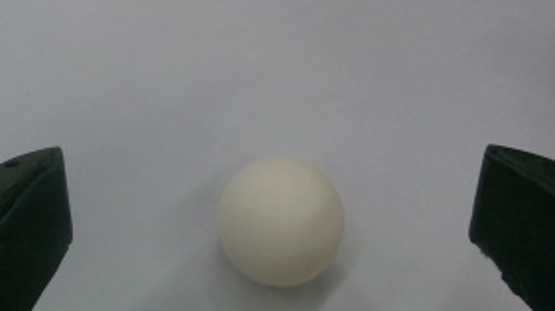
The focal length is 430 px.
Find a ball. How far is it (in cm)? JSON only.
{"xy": [282, 221], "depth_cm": 12.0}
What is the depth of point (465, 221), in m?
0.172
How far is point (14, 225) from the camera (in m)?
0.067
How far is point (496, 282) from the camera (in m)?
0.154
